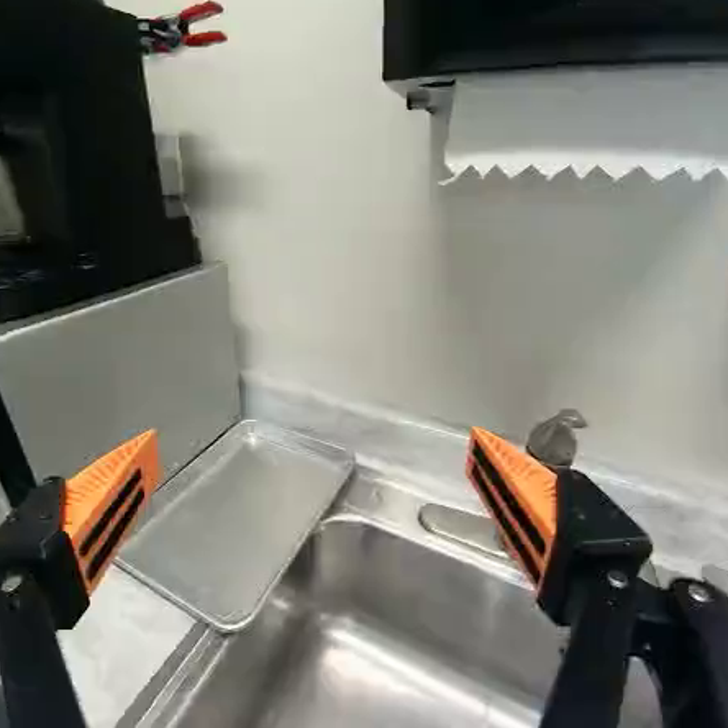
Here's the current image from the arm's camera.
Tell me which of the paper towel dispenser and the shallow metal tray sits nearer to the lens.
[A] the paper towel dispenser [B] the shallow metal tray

[A]

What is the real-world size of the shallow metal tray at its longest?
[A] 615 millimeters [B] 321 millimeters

[B]

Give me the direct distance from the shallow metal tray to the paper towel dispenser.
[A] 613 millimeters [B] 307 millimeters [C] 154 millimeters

[A]

